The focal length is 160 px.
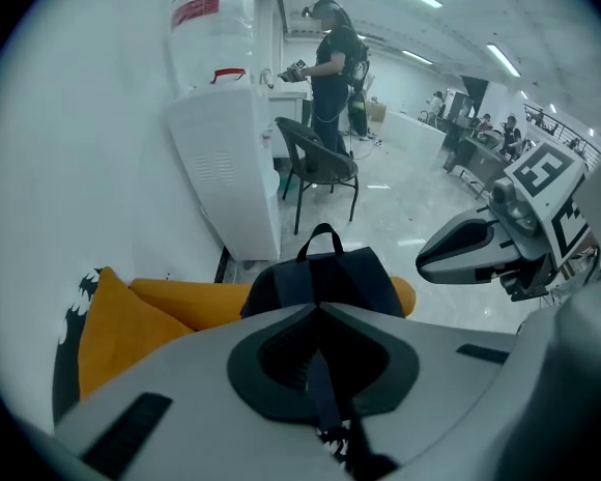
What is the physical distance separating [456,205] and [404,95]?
389.7 centimetres

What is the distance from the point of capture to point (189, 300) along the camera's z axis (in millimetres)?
265

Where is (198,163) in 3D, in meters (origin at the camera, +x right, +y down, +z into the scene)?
(-0.341, -0.248, 0.440)

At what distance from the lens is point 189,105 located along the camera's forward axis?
29.7cm

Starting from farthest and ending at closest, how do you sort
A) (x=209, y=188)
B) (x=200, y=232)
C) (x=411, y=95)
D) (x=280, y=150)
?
(x=411, y=95)
(x=280, y=150)
(x=200, y=232)
(x=209, y=188)

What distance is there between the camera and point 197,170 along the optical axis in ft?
1.51

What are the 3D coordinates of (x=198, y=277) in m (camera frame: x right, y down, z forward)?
(-0.442, 0.163, 0.621)

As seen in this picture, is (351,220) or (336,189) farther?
(336,189)

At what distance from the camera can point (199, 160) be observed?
433mm

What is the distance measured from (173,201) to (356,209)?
4.098 ft

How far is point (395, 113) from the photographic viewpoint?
2.77 m

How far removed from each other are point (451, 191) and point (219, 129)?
2919mm

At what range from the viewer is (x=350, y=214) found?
1144 millimetres

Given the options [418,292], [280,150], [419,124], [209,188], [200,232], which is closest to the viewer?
[209,188]

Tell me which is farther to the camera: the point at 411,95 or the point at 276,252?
the point at 411,95

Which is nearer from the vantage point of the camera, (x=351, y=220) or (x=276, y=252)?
(x=276, y=252)

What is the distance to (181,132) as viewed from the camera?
35.2 centimetres

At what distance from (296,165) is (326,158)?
23.6 cm

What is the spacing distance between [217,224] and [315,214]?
755mm

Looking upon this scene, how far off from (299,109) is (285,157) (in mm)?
472

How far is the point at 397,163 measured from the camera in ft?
6.87

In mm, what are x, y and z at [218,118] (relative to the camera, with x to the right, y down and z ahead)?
(-236, -332, 342)

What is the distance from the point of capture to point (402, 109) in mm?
2988
